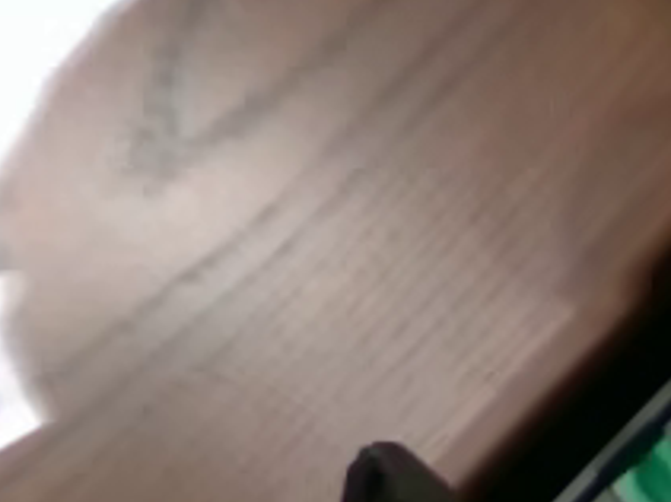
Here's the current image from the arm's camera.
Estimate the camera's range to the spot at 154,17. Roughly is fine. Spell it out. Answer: twenty-one centimetres
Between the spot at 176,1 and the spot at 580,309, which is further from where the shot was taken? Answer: the spot at 580,309
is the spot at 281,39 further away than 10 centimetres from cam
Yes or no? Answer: yes
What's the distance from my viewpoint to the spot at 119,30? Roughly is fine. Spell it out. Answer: twenty-one centimetres
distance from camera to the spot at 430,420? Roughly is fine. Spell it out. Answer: thirty-one centimetres
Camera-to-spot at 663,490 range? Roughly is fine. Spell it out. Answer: thirty-three centimetres
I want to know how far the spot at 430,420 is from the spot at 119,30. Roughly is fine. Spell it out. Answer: fifteen centimetres
